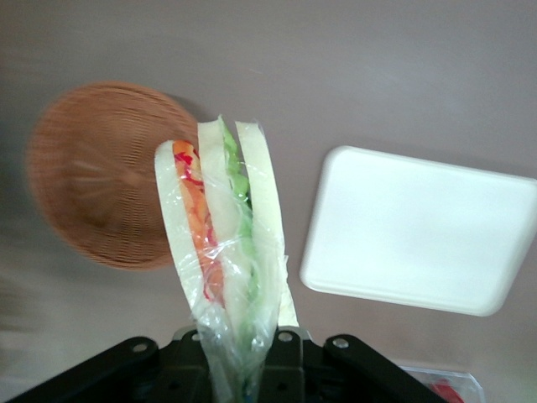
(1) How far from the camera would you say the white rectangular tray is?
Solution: 22.4 inches
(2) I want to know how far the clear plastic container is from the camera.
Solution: 26.1 inches
